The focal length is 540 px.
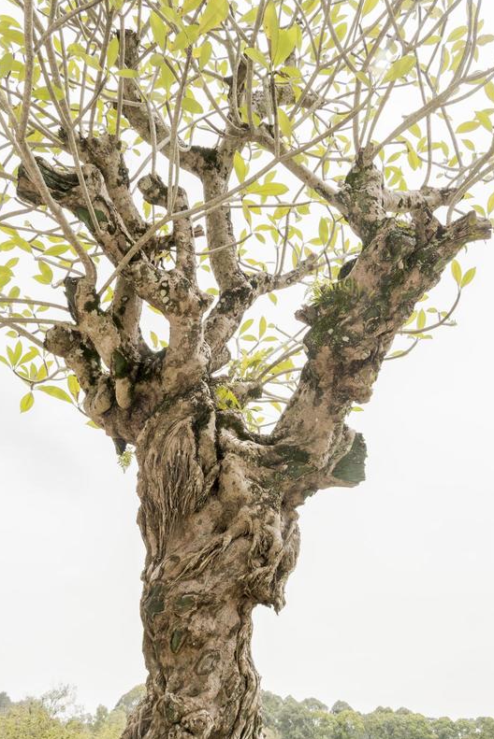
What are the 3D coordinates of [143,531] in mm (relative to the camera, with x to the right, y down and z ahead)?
(-439, 690, 2279)

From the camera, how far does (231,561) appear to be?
201 centimetres

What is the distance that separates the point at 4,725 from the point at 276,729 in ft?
14.4

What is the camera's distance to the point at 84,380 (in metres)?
2.35

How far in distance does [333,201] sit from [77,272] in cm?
110

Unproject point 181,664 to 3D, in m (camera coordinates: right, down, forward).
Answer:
(-0.23, 1.06, 1.89)

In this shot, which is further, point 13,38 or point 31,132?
point 31,132

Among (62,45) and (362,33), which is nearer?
(62,45)

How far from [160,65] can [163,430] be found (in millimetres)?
1312

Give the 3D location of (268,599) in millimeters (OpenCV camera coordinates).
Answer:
(84, 879, 2013)

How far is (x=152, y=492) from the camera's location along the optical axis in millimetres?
2213

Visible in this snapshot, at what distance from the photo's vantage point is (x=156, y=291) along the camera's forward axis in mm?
2143

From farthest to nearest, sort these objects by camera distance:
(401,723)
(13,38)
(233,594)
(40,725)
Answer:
(401,723) > (40,725) > (233,594) > (13,38)

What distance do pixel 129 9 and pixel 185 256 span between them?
86 cm

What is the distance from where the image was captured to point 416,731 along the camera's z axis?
7748 mm

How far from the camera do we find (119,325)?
236cm

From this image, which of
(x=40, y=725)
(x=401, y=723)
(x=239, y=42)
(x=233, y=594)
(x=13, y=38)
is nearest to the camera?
(x=13, y=38)

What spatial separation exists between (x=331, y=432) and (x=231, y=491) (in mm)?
471

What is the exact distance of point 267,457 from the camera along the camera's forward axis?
2213 millimetres

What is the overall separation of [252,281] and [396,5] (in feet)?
4.90

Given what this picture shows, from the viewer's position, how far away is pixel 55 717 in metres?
5.92

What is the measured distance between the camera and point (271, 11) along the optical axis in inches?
55.2

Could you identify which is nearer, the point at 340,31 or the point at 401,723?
the point at 340,31
